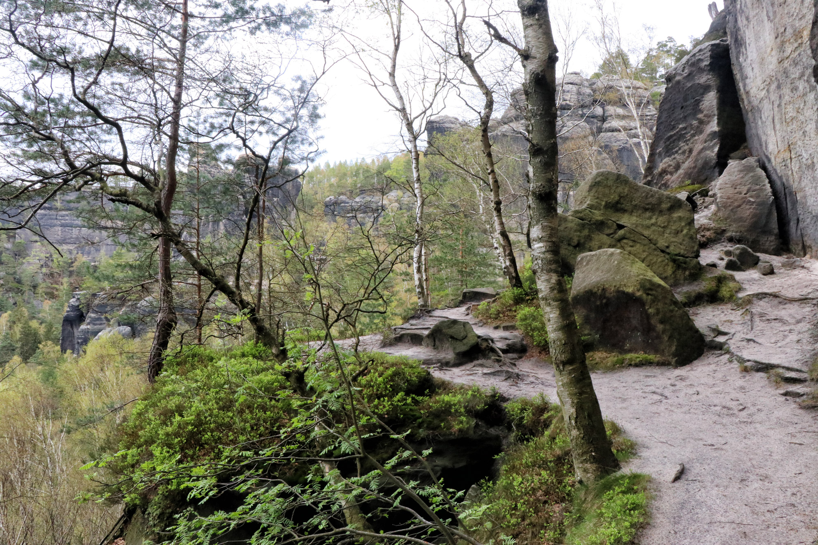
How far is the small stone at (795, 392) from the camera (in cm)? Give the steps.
Edge pixels: (780, 394), (811, 390)
True size ≈ 36.8 cm
Size in pixels = √((811 − 780)² + (394 − 390)²) = 31 px
Focal length ≈ 410 px
Depth = focal length × true size / size in pixels = 410 × 36.8 / 31 = 486.7 cm
